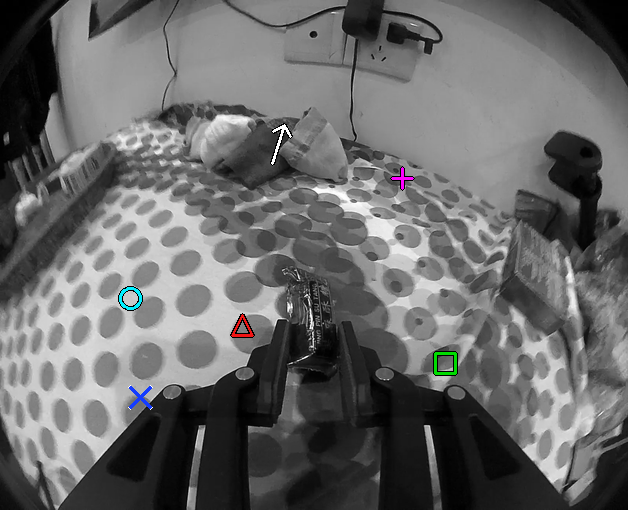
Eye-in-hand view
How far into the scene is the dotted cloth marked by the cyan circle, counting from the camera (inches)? 5.2
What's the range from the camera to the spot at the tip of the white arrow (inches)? 8.7
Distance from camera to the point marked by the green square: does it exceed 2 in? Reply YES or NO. YES.
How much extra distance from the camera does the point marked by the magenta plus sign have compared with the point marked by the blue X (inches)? 6.7
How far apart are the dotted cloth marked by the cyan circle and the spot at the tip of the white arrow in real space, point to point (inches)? 8.5
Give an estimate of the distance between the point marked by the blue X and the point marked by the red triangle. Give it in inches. 3.1
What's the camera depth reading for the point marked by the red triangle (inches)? 5.2
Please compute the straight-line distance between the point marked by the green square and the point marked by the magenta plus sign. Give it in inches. 8.8
